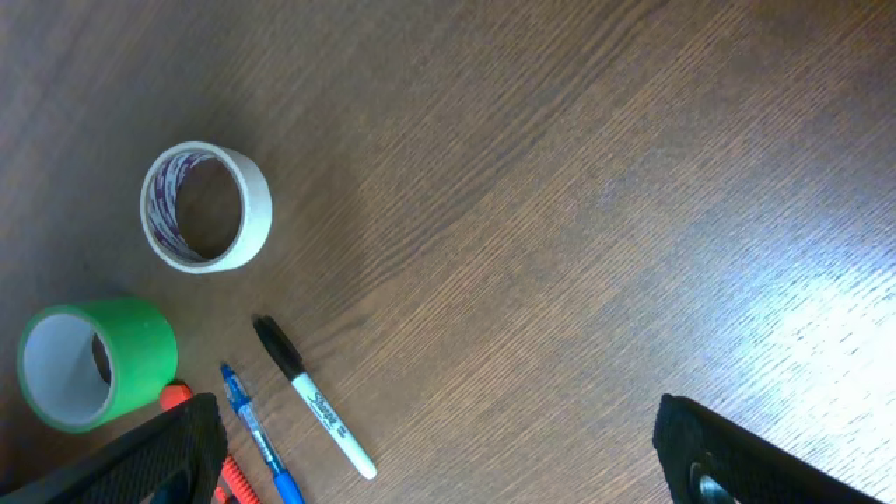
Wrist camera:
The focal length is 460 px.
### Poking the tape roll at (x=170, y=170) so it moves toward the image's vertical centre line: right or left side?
left

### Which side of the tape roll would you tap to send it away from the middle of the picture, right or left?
right

